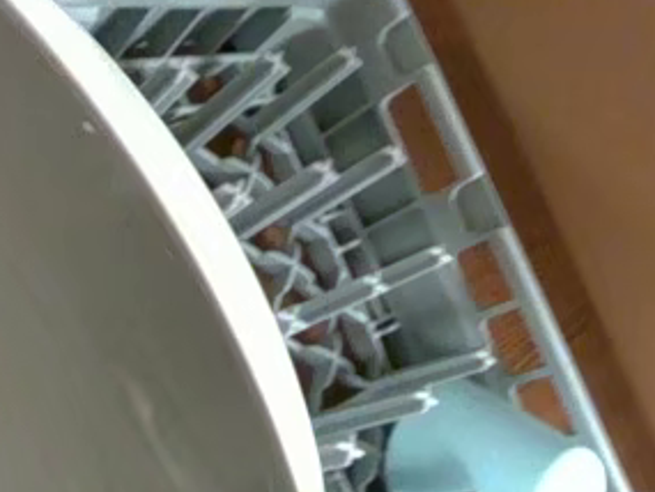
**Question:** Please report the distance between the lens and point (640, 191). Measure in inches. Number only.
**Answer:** 23.9

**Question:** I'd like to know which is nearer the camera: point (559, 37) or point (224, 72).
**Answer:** point (224, 72)

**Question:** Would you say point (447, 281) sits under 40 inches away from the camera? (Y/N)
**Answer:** Y

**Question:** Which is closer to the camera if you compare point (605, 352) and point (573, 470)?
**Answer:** point (573, 470)

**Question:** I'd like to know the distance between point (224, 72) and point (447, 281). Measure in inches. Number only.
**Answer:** 6.7

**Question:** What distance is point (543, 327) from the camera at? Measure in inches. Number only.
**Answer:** 15.1

